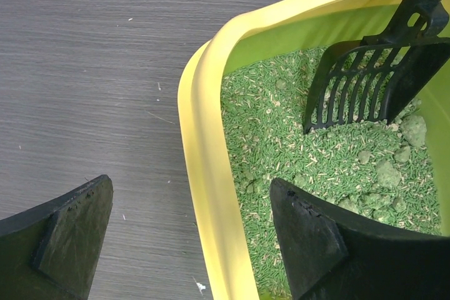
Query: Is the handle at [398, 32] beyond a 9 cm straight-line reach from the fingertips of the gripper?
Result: Yep
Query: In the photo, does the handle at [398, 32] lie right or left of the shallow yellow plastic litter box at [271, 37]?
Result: Right
